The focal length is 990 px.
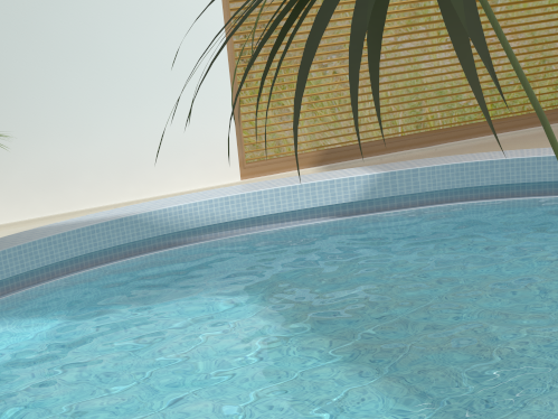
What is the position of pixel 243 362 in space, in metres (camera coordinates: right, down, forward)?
(-0.18, 0.79, 5.09)

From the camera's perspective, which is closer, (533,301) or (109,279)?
(533,301)

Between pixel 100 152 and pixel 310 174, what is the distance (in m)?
1.74

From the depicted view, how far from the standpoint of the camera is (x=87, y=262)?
733 centimetres

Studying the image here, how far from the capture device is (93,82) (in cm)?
798

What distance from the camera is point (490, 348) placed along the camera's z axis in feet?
16.3

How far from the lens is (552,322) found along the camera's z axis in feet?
17.3

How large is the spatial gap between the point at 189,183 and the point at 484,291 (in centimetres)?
329

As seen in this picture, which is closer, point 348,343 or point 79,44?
point 348,343

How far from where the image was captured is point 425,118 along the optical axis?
15727mm

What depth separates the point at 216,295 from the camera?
632cm

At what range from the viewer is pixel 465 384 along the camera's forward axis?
15.0 ft

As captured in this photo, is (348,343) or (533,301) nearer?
(348,343)

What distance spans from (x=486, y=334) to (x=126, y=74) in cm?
408

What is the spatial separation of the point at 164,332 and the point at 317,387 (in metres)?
1.31

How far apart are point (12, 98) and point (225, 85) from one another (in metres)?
1.79

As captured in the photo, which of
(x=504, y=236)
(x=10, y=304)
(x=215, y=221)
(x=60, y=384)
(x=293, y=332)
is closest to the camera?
(x=60, y=384)

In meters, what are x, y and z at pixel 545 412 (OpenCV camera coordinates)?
(1.10, 0.85, 4.21)

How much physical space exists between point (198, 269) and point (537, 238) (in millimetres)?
2319

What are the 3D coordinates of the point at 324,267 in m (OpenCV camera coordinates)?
(0.31, 0.39, 6.72)

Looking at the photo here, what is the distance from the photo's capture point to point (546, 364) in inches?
186

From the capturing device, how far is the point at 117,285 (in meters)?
6.78

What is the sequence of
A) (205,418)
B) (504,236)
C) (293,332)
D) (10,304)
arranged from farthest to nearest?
(504,236) → (10,304) → (293,332) → (205,418)
